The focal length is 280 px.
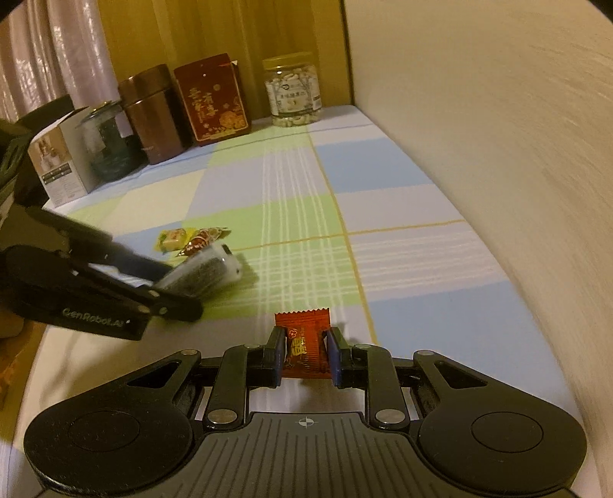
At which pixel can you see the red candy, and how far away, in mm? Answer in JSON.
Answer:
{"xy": [305, 346], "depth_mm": 138}

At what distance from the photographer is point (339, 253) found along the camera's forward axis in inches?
9.27

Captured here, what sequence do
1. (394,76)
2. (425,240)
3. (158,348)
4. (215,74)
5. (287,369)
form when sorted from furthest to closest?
(215,74) > (394,76) > (425,240) > (158,348) > (287,369)

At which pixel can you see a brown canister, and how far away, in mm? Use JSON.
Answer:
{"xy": [149, 113], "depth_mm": 432}

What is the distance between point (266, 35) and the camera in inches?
17.11

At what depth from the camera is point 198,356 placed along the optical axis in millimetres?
86

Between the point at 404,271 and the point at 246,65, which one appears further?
the point at 246,65

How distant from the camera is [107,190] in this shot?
0.47 m

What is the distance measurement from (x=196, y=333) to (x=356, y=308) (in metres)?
0.12

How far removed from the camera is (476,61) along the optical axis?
0.501 feet

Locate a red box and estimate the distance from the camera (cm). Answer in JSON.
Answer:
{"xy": [213, 100], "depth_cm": 44.3}

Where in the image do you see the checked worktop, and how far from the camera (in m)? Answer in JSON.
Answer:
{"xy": [402, 245], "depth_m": 0.230}

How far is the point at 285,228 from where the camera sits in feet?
0.89

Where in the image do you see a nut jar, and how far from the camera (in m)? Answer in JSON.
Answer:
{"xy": [292, 91], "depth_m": 0.441}

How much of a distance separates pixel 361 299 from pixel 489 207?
138 mm

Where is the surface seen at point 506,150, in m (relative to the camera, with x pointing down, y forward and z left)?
(-0.085, 0.162, -0.149)

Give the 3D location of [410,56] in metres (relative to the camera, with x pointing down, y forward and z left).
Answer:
(-0.248, 0.256, -0.124)

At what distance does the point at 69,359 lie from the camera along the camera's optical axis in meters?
0.19

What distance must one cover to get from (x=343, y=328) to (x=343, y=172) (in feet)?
0.70

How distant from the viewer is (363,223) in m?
0.26

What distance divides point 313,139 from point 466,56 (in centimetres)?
29.0

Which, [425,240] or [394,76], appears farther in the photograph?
[394,76]
